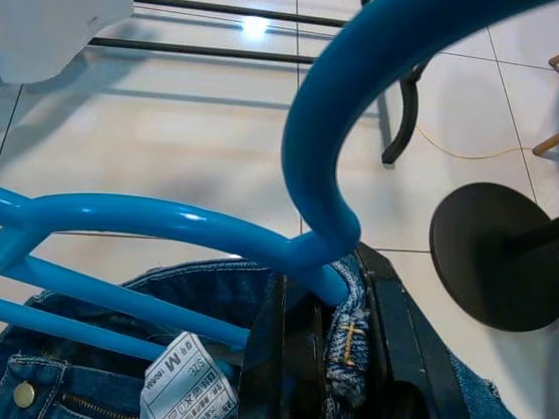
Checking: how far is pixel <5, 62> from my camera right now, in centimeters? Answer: 59.8 cm
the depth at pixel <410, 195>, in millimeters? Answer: 825 mm
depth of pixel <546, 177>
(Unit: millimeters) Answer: 902 mm
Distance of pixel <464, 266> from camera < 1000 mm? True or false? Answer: true
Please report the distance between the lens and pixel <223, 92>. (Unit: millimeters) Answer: 856 mm
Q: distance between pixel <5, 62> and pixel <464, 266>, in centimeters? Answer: 84.4 cm
